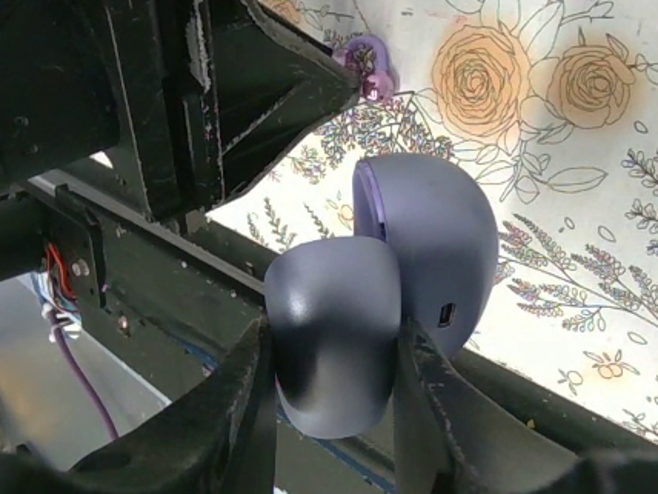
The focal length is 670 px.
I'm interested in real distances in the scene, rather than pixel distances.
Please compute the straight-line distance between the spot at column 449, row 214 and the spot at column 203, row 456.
3.0 inches.
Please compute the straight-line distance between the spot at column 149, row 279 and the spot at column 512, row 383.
10.8 inches.
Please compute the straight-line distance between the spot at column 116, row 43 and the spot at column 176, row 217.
2.4 inches.
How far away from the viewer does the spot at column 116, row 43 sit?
6.3 inches.
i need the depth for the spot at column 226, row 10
7.4 inches.
